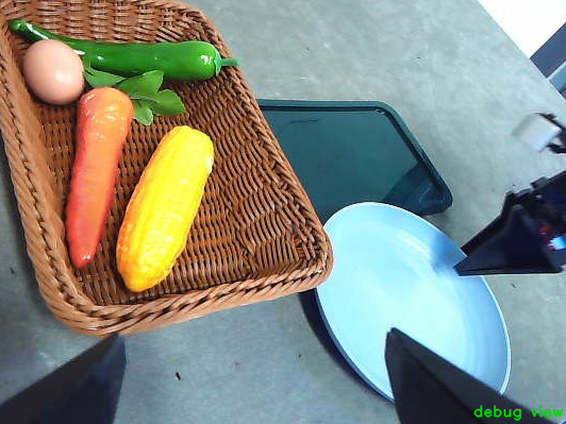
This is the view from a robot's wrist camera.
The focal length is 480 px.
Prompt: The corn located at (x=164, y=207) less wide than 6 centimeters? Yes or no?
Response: Yes.

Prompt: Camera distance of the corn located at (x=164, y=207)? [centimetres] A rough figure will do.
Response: ~32 centimeters.

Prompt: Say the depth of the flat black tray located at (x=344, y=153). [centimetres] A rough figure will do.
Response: ~53 centimeters.

